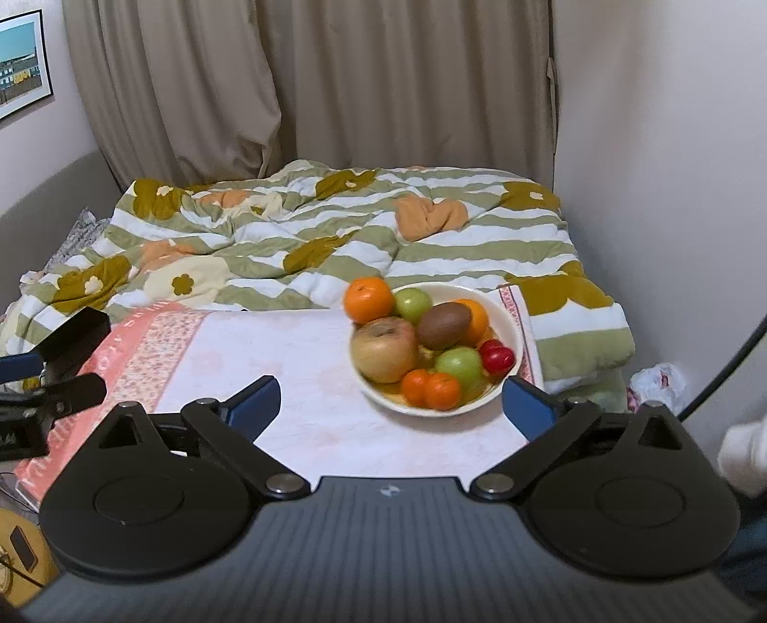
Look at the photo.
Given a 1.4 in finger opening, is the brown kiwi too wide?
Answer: yep
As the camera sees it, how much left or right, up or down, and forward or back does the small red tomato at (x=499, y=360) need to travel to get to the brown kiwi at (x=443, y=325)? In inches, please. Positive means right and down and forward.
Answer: (-2, -1, 0)
